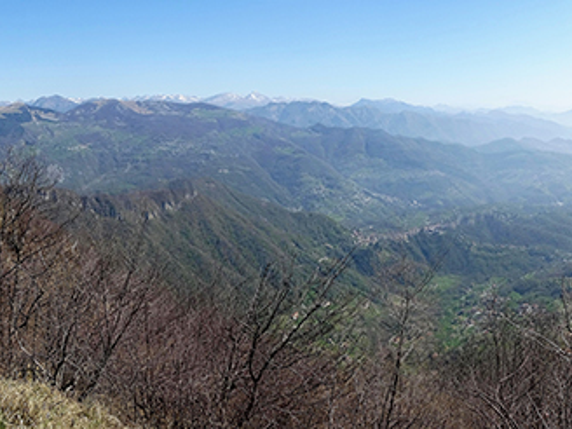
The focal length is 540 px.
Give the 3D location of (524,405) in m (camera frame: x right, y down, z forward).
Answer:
(6.63, 5.81, 19.46)

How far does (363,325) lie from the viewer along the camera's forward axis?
1343cm

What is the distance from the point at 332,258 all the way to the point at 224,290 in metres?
13.3

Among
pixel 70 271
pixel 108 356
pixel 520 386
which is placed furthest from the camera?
pixel 520 386

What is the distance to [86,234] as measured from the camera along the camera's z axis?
18.3 metres

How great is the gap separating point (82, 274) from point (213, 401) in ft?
16.0

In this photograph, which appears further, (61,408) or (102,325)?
(102,325)

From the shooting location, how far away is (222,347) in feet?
50.7

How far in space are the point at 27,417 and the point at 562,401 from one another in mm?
10521

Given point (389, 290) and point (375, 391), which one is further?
point (375, 391)

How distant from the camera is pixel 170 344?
603 inches

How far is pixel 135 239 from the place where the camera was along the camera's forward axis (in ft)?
50.1

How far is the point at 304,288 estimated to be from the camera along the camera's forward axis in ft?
32.5

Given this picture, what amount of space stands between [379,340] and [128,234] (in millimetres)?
8395

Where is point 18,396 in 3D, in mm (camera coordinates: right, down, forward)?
(-4091, 2863, 7513)

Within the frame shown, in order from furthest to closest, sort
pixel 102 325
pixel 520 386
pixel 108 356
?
pixel 520 386 → pixel 102 325 → pixel 108 356

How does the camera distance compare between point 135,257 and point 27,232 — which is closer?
point 27,232

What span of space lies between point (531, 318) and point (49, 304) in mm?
13703

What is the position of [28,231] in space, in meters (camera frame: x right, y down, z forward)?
(-6.48, 0.43, 12.46)

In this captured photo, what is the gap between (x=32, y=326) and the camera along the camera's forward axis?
566 inches

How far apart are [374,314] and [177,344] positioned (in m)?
5.57

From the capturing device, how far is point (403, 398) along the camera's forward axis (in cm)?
1666

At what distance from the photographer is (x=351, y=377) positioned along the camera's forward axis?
44.3 ft
